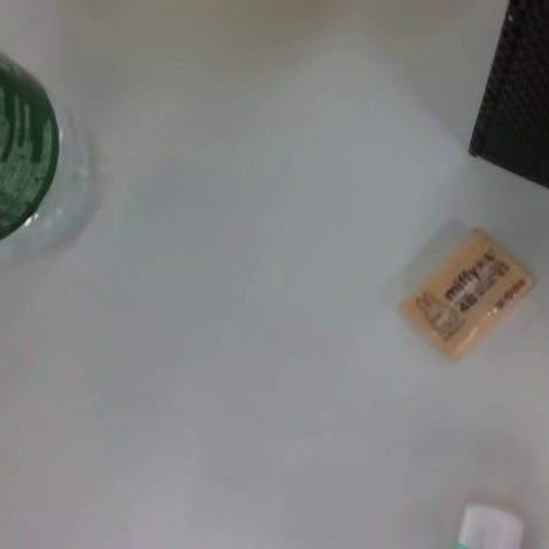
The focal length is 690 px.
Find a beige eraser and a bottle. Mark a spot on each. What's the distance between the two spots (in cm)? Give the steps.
Beige eraser: pixel (482, 283), depth ≈ 19.4 cm
Bottle: pixel (4, 154), depth ≈ 17.7 cm
Gap across the image ≈ 13.0 cm
Depth gap = 19.4 − 17.7 = 1.7 cm
Straight-line distance = √(gap across the image² + depth gap²) = √(13.0² + 1.7²) = 13.1 cm
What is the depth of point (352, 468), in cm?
20.4
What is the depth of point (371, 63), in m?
0.220
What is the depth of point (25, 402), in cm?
22.3
